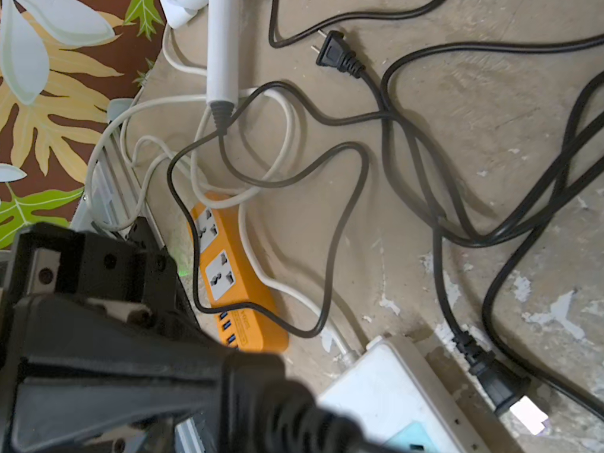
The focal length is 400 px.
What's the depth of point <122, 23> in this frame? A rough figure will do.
About 546 mm

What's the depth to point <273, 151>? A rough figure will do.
About 377 mm

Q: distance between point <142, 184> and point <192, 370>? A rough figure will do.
About 462 mm

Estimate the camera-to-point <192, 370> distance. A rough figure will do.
About 113 mm

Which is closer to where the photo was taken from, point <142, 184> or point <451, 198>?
Point <451, 198>

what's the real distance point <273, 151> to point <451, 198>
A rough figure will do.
About 168 mm

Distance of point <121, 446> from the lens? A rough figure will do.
About 154 mm

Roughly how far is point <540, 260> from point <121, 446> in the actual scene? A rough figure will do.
About 229 mm

